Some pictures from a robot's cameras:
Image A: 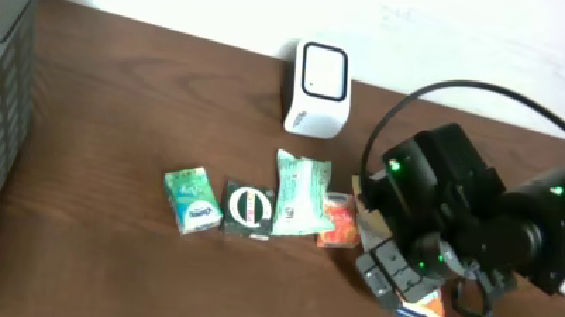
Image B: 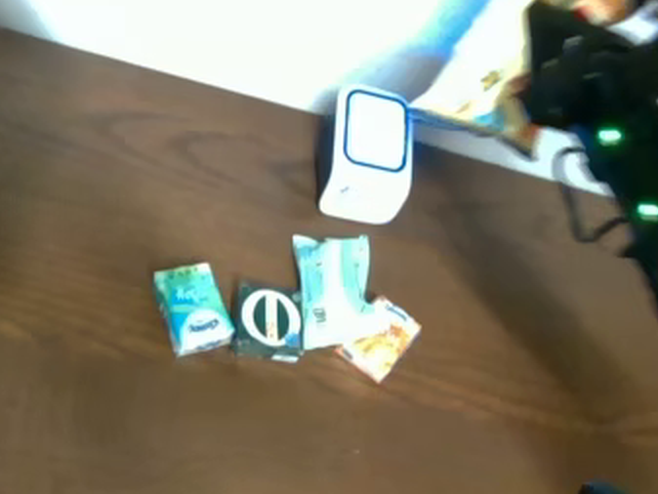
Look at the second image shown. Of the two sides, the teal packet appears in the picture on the left.
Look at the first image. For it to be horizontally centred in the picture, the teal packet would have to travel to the right.
